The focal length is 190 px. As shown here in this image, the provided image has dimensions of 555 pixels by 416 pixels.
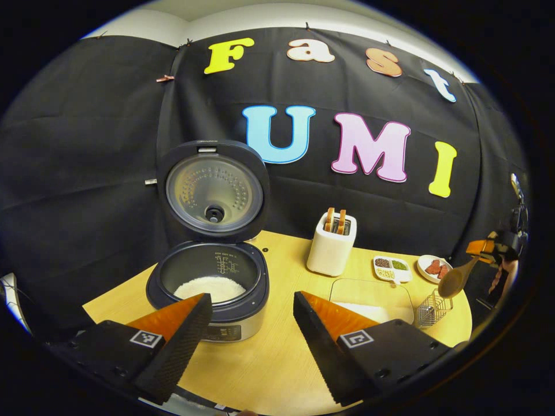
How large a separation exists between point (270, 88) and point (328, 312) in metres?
0.930

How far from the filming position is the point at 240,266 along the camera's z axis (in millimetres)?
407

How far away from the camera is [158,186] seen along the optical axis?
12.87 inches

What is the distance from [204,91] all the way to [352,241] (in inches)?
42.27

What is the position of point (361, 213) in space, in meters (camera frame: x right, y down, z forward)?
(0.371, 0.025, 0.761)

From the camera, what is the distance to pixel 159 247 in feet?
3.124

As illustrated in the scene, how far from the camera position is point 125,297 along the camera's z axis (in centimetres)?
31.5

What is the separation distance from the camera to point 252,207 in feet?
1.263

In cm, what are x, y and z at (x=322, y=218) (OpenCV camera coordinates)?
(15.5, 4.1, 62.4)

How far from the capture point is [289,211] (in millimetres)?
835

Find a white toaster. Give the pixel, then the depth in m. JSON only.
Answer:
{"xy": [331, 248], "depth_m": 0.512}

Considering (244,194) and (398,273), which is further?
(398,273)

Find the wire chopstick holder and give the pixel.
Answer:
(432, 309)

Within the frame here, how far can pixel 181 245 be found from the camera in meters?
0.390

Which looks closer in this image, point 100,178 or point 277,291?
point 277,291

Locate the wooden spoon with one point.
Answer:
(455, 279)

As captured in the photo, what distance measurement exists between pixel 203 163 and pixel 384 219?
30.27 inches

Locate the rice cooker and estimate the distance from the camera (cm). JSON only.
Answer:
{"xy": [207, 283], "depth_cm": 39.3}

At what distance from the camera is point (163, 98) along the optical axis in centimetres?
77.0

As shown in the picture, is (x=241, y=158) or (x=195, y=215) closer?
(x=241, y=158)

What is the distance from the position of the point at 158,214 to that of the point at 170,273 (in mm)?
774
